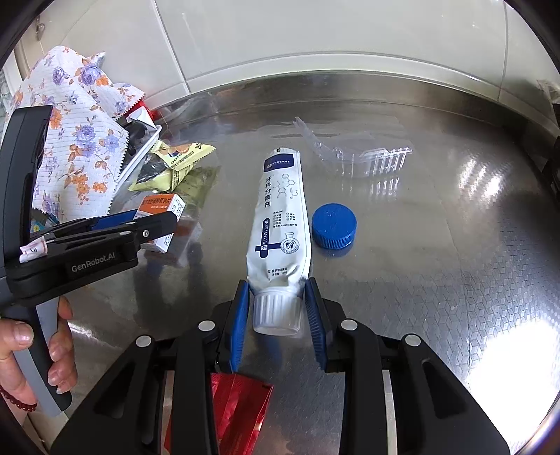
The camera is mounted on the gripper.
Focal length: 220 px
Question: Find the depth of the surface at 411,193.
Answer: 16.0 cm

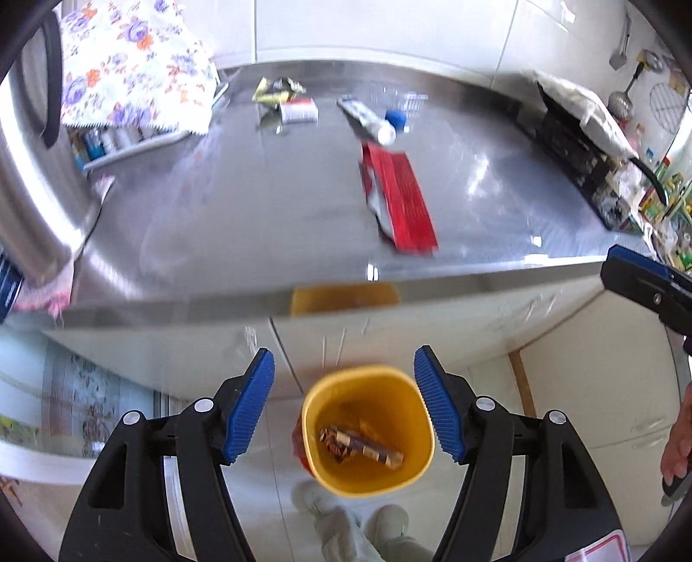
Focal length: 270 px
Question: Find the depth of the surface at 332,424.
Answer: 54.8 cm

